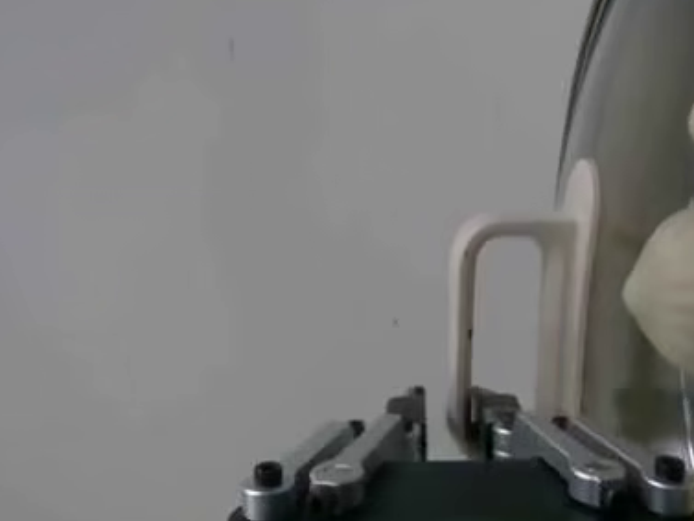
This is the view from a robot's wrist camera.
[request] If you measured straight from the spot at pixel 335,330 to the spot at pixel 197,400 with a ruler, what would you get?
A: 143 millimeters B: 66 millimeters
[reply] A: 143 millimeters
[request] How far would I have to move to get from the spot at pixel 0,324 to the spot at pixel 479,271 in a straight line?
A: 204 millimeters B: 430 millimeters
[reply] B: 430 millimeters
[request] Along the viewing direction, how far away is the spot at pixel 129,358?
A: 562 millimeters B: 898 millimeters
[reply] A: 562 millimeters
[request] What distance separates the spot at pixel 129,358 from the spot at pixel 98,56?
A: 257 millimeters B: 479 millimeters
[reply] A: 257 millimeters
[request] Is the camera more than 330 millimeters away from the spot at pixel 0,324?
A: No B: Yes
[reply] B: Yes
[request] Estimate the camera's range to the spot at pixel 335,330.
A: 923 millimeters B: 297 millimeters C: 523 millimeters
[reply] C: 523 millimeters
[request] How far is the spot at pixel 98,56 from where the picture was taken?
A: 311 millimeters B: 520 millimeters C: 186 millimeters
[reply] B: 520 millimeters
